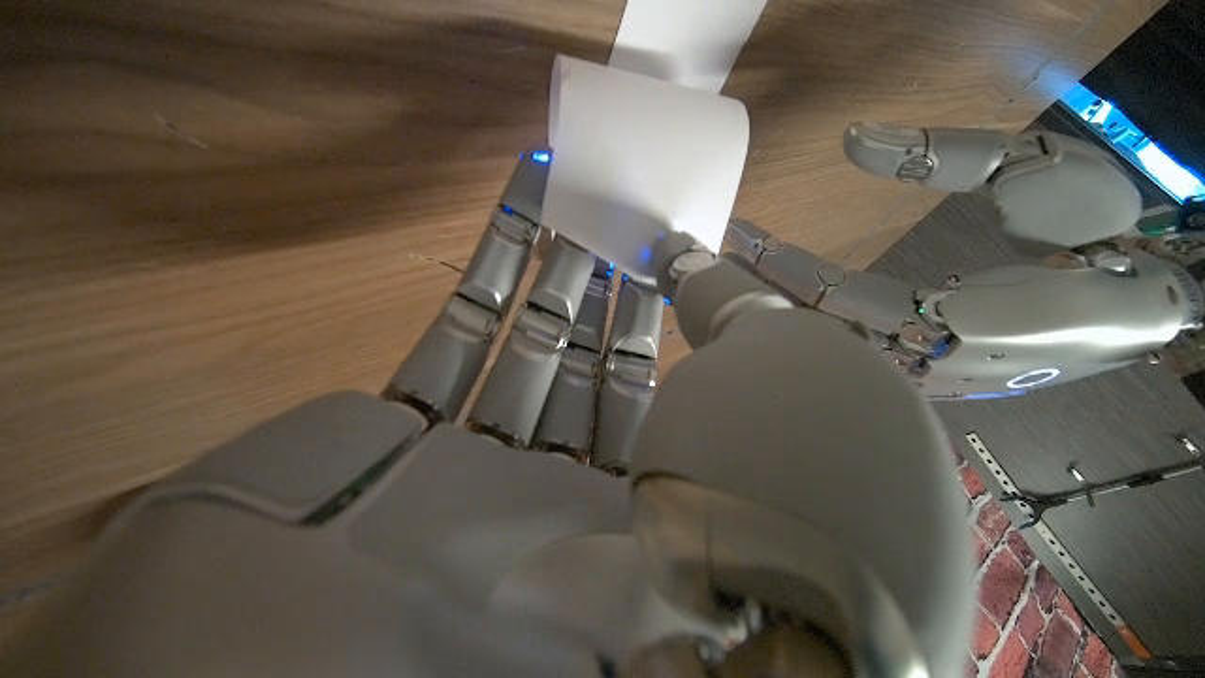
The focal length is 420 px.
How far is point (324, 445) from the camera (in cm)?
6.2
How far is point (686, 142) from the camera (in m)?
0.12
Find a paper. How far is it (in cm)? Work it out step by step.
Position in the image: (646, 134)
Endpoints: (554, 155), (732, 202)
Apparent span = √((732 − 554)² + (202 − 155)²) = 184 px
Physical span ≈ 5.4 cm
Depth = focal length × physical span ÷ apparent span = 420 × 5.4 ÷ 184 = 12.3 cm
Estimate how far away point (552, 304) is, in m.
0.12
